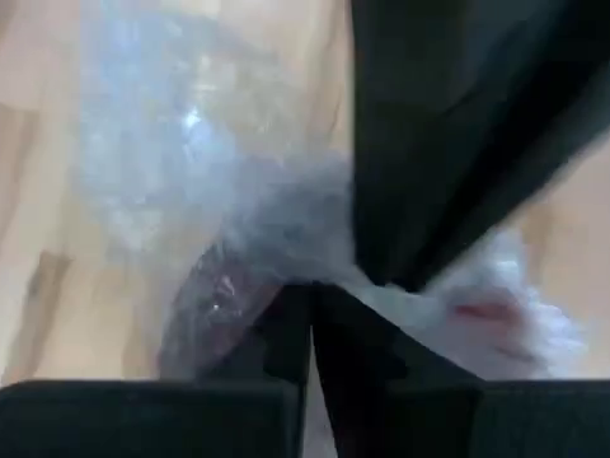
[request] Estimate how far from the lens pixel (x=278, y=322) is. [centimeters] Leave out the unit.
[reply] 7.7
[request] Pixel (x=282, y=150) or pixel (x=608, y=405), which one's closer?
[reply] pixel (x=608, y=405)
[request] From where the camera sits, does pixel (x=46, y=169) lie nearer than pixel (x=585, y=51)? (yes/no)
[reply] no
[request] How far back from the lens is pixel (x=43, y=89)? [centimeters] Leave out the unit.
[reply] 17.6
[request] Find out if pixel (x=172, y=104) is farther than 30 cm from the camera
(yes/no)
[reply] no
